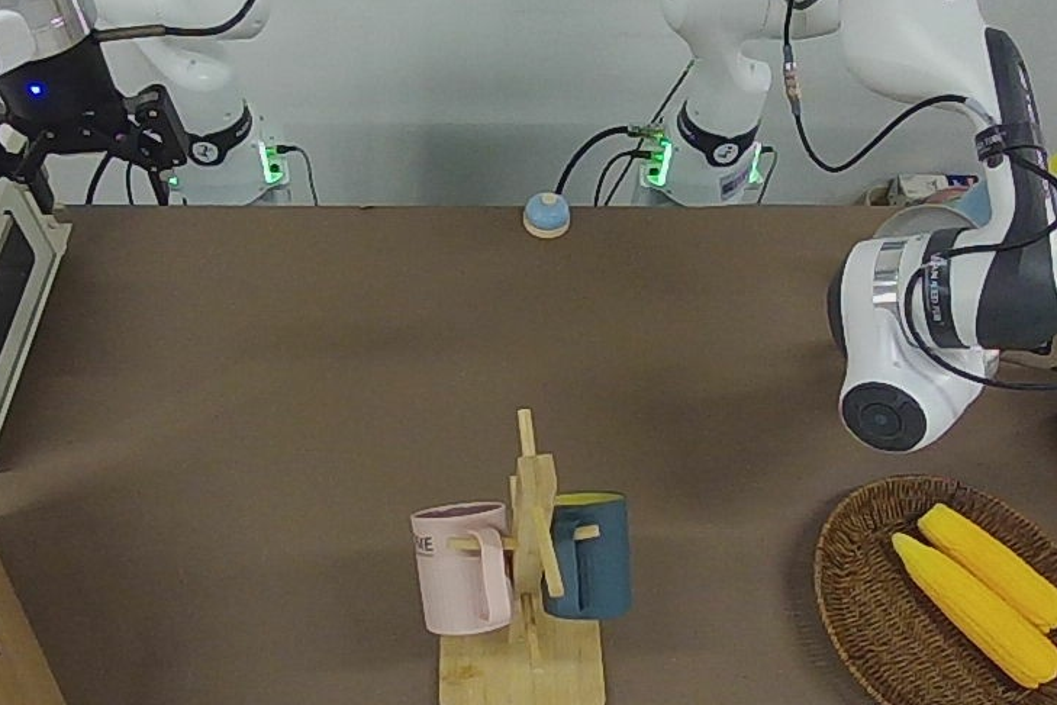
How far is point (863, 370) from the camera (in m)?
0.753
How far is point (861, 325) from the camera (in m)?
0.757
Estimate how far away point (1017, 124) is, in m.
0.695
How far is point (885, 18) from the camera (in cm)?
74.9
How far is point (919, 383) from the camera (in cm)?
73.4
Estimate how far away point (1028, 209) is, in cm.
68.4
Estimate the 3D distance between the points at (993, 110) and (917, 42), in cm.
8.5
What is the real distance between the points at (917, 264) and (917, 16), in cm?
20.6
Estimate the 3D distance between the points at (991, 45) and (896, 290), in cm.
20.7
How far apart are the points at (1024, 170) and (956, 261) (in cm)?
8.3
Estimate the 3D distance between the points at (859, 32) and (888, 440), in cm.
35.3
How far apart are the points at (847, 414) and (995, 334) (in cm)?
13.1
